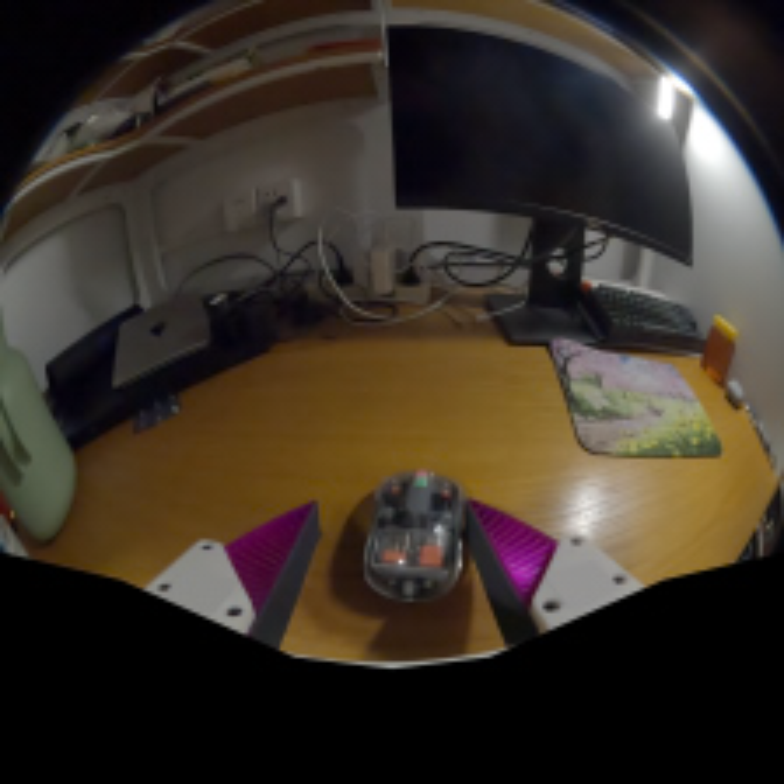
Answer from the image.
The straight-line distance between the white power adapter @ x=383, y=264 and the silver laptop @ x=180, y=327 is 35cm.
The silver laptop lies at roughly 40cm from the camera.
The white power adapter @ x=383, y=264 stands 11cm high.
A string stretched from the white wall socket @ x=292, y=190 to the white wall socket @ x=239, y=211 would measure 13cm.
